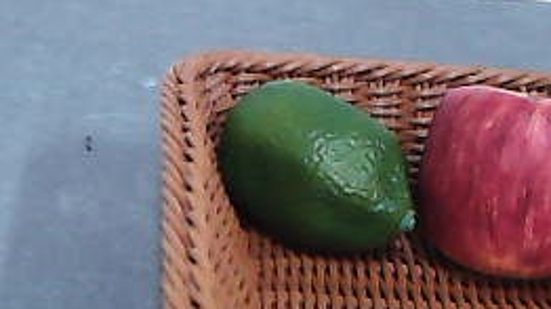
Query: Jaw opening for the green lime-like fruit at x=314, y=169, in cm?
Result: 5.7 cm
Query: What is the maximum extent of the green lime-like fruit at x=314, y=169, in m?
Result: 0.080 m
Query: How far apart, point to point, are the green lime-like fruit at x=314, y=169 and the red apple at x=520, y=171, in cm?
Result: 7.1 cm
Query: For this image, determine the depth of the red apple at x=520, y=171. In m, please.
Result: 0.331 m
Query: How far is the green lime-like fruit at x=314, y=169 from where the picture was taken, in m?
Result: 0.346 m
